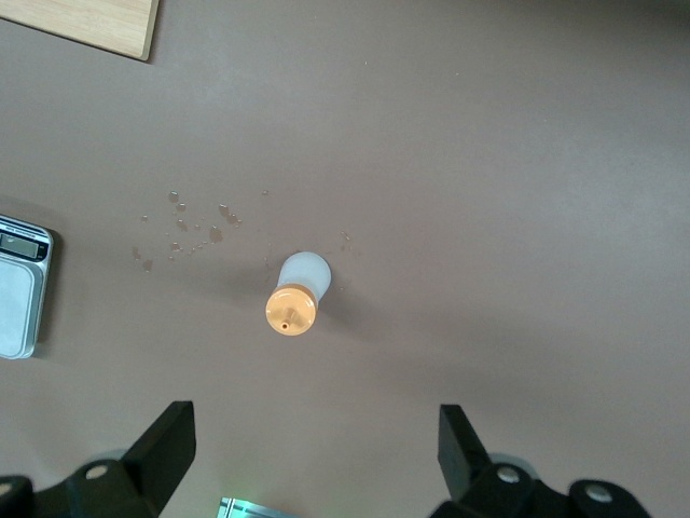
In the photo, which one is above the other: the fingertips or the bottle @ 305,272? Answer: the bottle @ 305,272
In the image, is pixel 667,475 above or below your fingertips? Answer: below
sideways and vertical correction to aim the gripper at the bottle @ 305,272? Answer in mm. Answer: left 37 millimetres; up 5 millimetres
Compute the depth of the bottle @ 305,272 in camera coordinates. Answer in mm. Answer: approx. 512 millimetres
